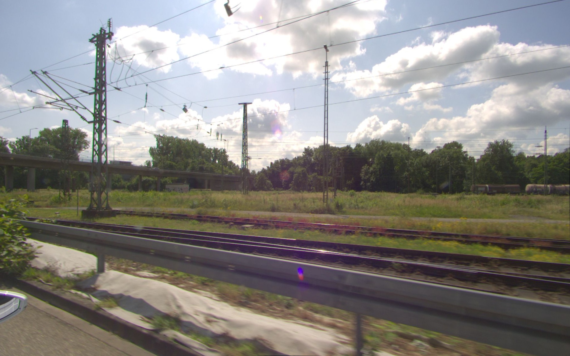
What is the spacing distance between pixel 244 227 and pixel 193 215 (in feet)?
23.5

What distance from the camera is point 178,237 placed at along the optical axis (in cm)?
1045

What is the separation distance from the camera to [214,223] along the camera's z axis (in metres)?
14.7

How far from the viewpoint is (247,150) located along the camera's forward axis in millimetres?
43835

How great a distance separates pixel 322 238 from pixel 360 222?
5356 millimetres

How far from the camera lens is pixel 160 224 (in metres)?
14.4

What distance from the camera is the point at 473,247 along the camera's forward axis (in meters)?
8.98

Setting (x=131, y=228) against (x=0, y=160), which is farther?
(x=0, y=160)

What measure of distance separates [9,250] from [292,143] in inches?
1163

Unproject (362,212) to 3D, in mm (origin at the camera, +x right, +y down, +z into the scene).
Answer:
(5718, 2110, 21635)

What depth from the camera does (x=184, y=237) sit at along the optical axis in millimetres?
10379

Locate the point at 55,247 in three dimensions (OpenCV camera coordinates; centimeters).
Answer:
(-458, 123, 582)

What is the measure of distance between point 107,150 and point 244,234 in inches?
465

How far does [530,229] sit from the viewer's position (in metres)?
11.5

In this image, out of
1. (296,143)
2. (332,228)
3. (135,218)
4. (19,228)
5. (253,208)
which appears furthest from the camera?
(296,143)

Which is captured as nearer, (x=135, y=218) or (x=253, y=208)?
(x=135, y=218)

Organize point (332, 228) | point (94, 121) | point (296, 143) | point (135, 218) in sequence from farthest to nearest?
point (296, 143) > point (94, 121) > point (135, 218) > point (332, 228)

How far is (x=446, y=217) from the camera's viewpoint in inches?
778

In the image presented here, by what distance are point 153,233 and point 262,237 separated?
4588 millimetres

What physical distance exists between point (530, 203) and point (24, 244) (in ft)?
135

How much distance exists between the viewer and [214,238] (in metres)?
9.61

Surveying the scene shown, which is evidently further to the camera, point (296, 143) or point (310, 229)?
point (296, 143)

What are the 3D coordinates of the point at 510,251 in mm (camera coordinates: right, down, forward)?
(7079, 2051, 9158)
